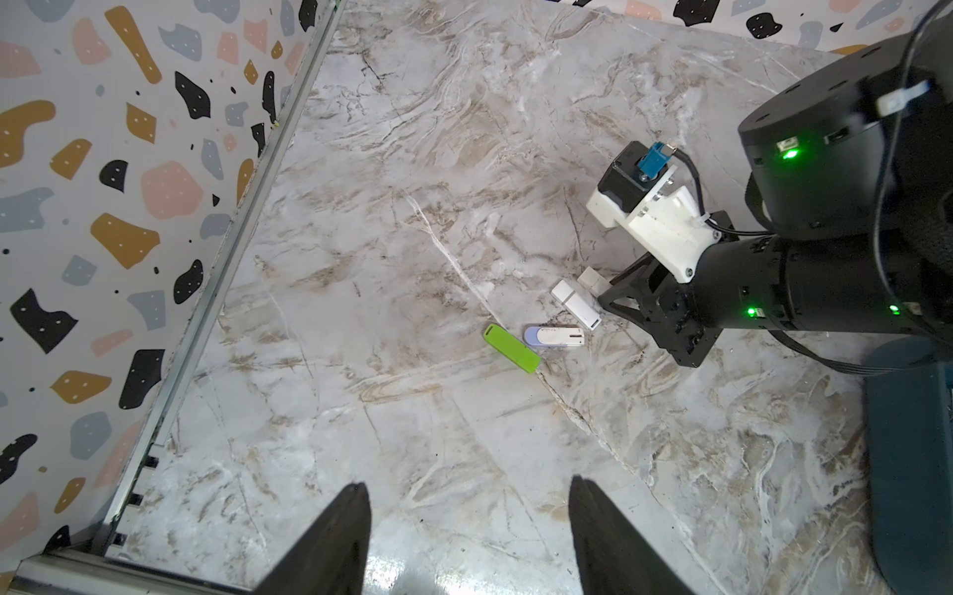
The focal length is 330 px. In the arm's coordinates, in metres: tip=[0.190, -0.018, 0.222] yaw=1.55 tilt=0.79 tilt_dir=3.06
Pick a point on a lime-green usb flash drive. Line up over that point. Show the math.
Lime-green usb flash drive: at (498, 337)
Spot straight below the gripper: (457, 449)
Offset right in the image ≈ 0.037 m
Offset up in the image ≈ 0.093 m
Image right, in the arm's axes = (cos(yaw), sin(yaw)) = (cos(1.55), sin(1.55)) = (0.021, 1.000)
Image up, in the arm's axes = (-sin(yaw), cos(yaw)) = (-1.000, 0.021)
Move = offset right × image right + offset up × image up = 0.037 × (0.021, 1.000) + 0.093 × (-1.000, 0.021) = (-0.092, 0.039) m
Target = tip + move = (0.190, -0.018) + (-0.092, 0.039) = (0.098, 0.021) m
Length of the move = √((-0.092)² + 0.039²) = 0.100 m
Lined up before moving (within 0.02 m)? 0.100 ≥ 0.02, so no
